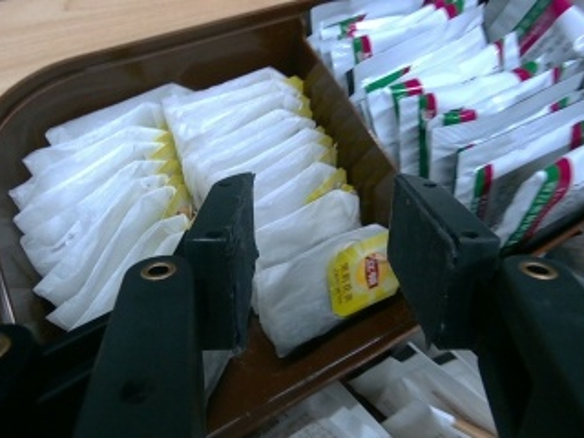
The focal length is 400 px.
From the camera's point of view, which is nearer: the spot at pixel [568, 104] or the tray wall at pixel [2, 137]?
the tray wall at pixel [2, 137]

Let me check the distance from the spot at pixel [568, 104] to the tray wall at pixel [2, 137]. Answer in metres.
0.206 metres

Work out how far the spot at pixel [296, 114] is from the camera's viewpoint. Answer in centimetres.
16.5 centimetres

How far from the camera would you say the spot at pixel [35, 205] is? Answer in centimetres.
13.0 centimetres

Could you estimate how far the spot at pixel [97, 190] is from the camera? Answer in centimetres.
13.6 centimetres

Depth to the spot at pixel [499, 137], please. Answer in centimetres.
13.8 centimetres

